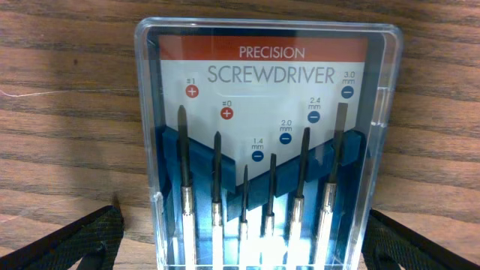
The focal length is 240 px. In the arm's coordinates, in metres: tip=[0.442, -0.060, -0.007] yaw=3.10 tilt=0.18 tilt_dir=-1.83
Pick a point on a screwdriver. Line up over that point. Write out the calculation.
Screwdriver: pixel (325, 217)
Where the gripper would land: (240, 221)
Offset right in the image ≈ 0.032 m
Offset up in the image ≈ 0.004 m
Image right, in the arm's axes = (cos(yaw), sin(yaw)) = (cos(3.10), sin(3.10)) = (-0.999, 0.042)
Image up, in the arm's axes = (-sin(yaw), cos(yaw)) = (-0.042, -0.999)
Move = offset right × image right + offset up × image up = 0.032 × (-0.999, 0.042) + 0.004 × (-0.042, -0.999) = (-0.032, -0.003) m
New position = tip + move = (0.442, -0.060) + (-0.032, -0.003) = (0.410, -0.063) m
Length of the move = √((-0.032)² + (-0.003)²) = 0.032 m
Lined up to begin with (within 0.02 m)? 0.032 ≥ 0.02, so no
